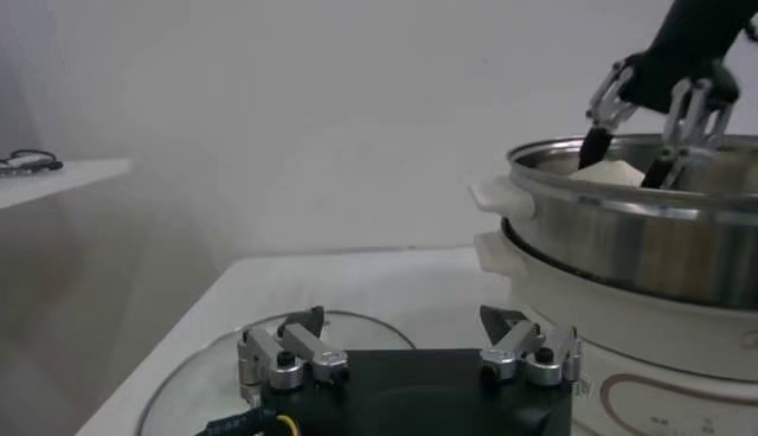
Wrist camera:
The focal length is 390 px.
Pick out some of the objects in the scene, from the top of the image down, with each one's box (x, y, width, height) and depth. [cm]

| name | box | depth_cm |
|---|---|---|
| white electric steamer pot | [471, 135, 287, 301] | 25.3 |
| white wall shelf | [0, 159, 131, 50] | 42.6 |
| round glass lid | [137, 310, 276, 126] | 41.1 |

